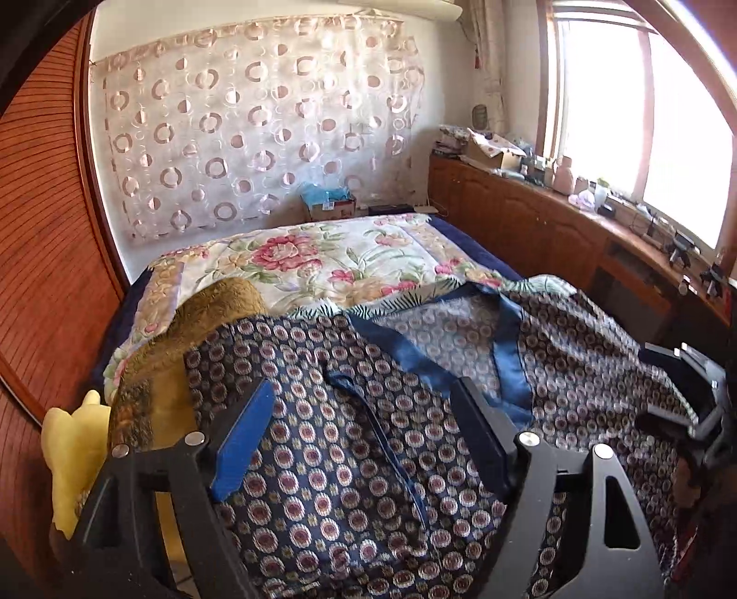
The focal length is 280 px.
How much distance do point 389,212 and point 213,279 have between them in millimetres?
1404

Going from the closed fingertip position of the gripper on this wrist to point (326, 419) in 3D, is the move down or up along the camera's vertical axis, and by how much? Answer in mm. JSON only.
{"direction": "down", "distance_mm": 54}

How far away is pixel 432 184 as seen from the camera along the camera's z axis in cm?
204.3

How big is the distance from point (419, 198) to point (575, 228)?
1302 millimetres

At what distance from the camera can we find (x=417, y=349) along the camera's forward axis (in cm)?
31.4

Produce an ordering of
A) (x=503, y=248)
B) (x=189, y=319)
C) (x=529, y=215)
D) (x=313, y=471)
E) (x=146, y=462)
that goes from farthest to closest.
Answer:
(x=503, y=248) → (x=529, y=215) → (x=189, y=319) → (x=313, y=471) → (x=146, y=462)

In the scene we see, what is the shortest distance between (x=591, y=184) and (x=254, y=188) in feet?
6.799

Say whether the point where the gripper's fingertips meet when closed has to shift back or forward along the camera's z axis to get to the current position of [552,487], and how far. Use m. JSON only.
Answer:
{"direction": "back", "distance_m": 0.083}

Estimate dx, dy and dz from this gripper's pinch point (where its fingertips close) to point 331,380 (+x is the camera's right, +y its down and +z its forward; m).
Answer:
(-0.028, 0.030, 0.128)

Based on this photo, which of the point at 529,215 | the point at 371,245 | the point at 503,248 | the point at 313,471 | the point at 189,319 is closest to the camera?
the point at 313,471

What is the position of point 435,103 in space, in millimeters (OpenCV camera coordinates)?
(554, -1550, 1674)

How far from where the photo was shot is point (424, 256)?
1.067 meters

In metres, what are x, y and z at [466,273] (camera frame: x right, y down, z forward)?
(0.368, -0.129, 0.958)

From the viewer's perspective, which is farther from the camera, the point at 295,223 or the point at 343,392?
the point at 295,223

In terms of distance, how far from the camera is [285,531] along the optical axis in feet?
0.440

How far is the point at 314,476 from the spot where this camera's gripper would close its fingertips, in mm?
100

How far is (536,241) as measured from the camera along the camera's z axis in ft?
4.266

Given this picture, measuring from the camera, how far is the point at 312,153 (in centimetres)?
166.6

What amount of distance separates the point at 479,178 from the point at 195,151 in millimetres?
1805

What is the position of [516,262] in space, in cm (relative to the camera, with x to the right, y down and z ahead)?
(90.4, -28.1, 148.2)

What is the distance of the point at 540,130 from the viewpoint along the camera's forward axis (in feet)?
4.390

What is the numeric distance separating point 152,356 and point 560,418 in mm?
445

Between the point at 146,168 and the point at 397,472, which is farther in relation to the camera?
the point at 146,168

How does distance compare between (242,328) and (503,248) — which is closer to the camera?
(242,328)

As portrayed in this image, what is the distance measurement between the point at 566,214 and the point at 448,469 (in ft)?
4.621

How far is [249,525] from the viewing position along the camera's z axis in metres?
0.127

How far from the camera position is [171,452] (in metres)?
0.060
